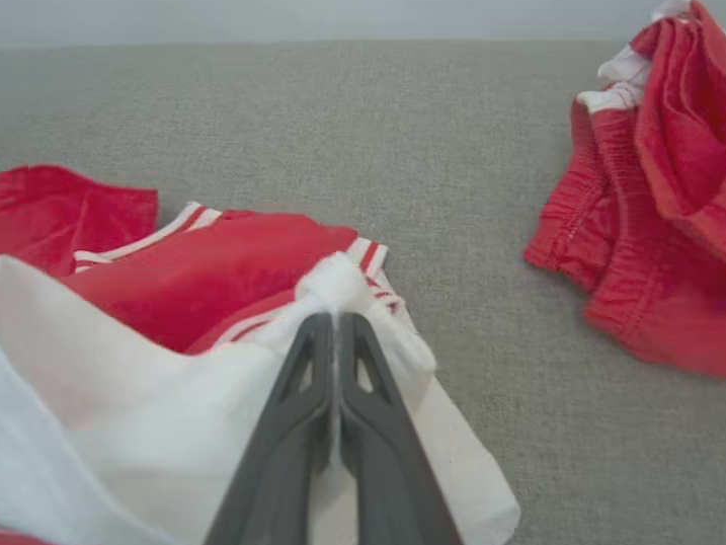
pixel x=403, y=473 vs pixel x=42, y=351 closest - Pixel x=403, y=473.
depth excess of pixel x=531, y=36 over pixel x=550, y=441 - 29.5 centimetres.
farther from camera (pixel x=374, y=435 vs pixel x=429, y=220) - Pixel x=429, y=220.
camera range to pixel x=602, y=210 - 19.2 centimetres.
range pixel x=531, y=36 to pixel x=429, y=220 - 33.4 centimetres.
